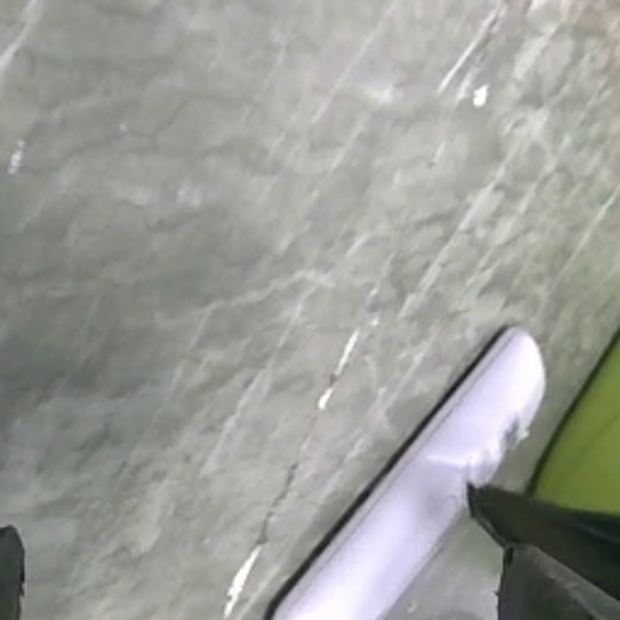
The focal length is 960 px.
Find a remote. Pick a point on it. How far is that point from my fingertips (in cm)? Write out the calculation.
Where the fingertips would meet: pixel (258, 559), depth ≈ 14.9 cm
Remote: pixel (411, 508), depth ≈ 30.2 cm
Forward = object depth - fingertip depth = 30.2 - 14.9 = 15.3 cm
Right of the fingertips ≈ 4.2 cm
Down from the fingertips ≈ 0.2 cm
Distance = sqrt(forward^2 + right^2 + down^2) = sqrt(15.3^2 + 4.2^2 + 0.2^2) = 15.9 cm
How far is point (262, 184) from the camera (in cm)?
18.0
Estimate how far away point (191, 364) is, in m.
0.19
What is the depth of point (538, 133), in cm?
27.8
